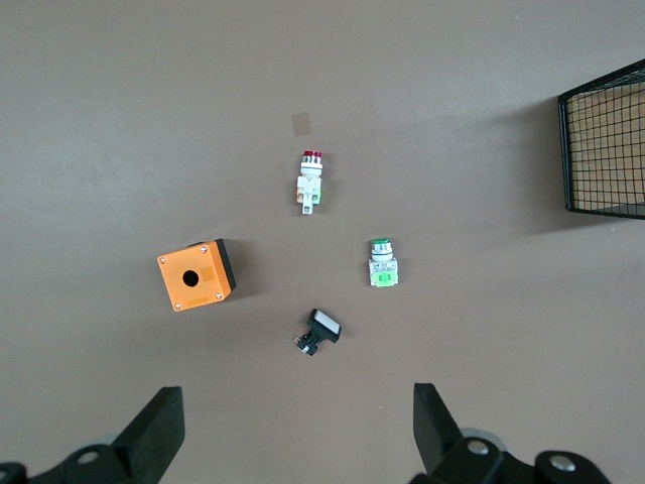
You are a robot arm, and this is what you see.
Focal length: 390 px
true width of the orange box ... 0.088 m
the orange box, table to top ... 0.064 m
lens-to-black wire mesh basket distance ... 0.506 m
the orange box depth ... 0.503 m
